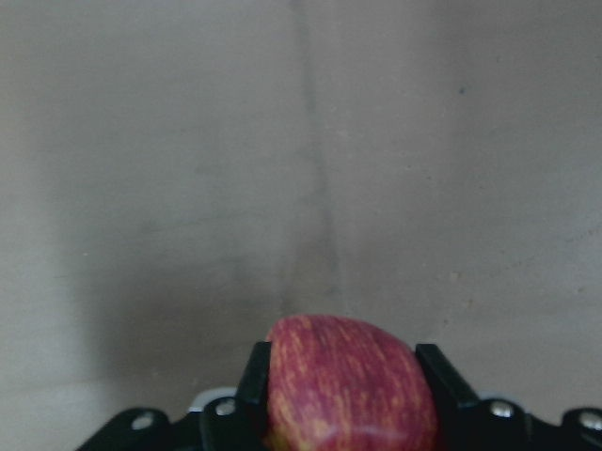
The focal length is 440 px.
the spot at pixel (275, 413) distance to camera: 121 millimeters
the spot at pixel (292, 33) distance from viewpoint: 178 millimeters
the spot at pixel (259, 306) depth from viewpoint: 191 millimeters
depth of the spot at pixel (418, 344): 154 millimeters
